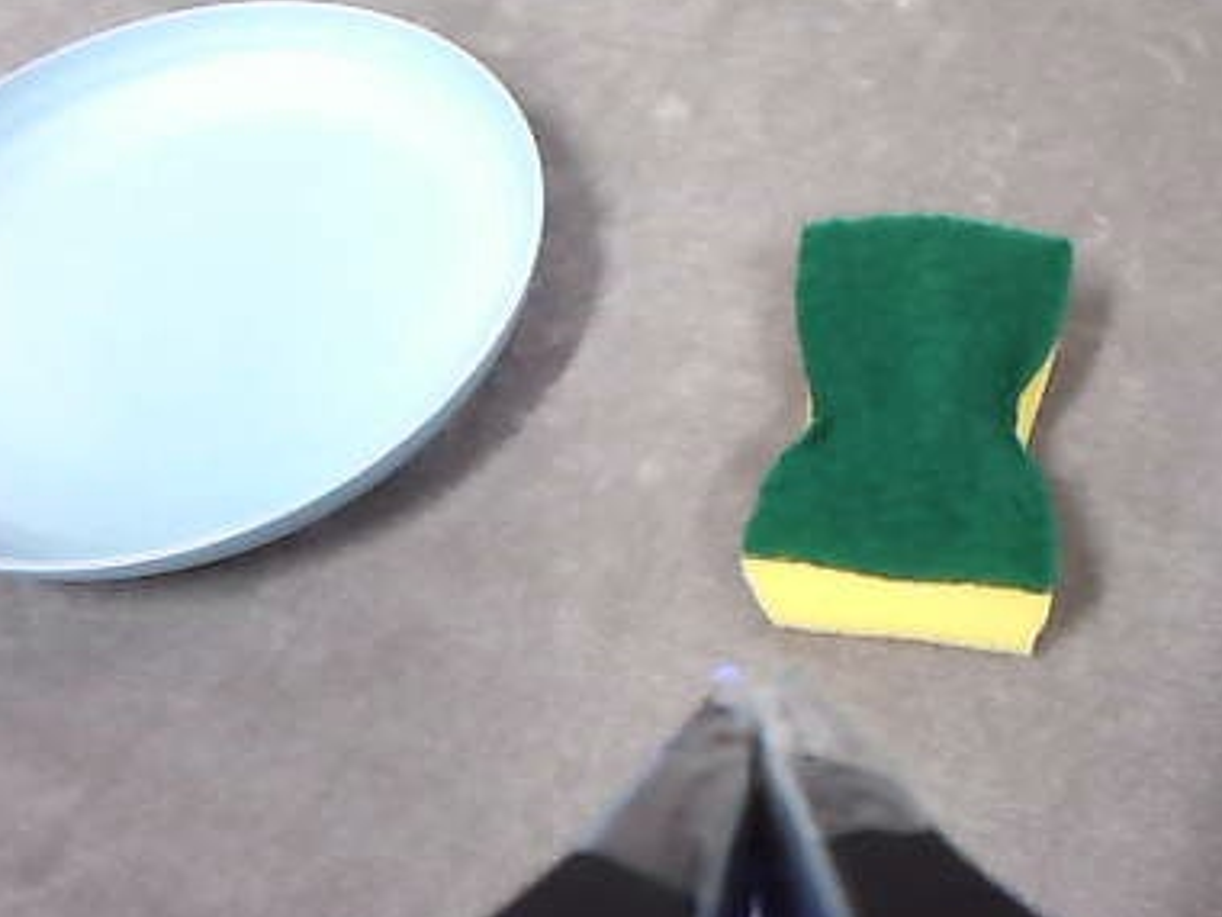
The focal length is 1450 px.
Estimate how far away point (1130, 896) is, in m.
0.294
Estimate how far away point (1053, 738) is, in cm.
31.5
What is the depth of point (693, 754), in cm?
11.4
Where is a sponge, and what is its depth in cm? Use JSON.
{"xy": [902, 522], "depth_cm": 31.1}
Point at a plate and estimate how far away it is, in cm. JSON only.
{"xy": [172, 291], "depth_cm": 40.4}
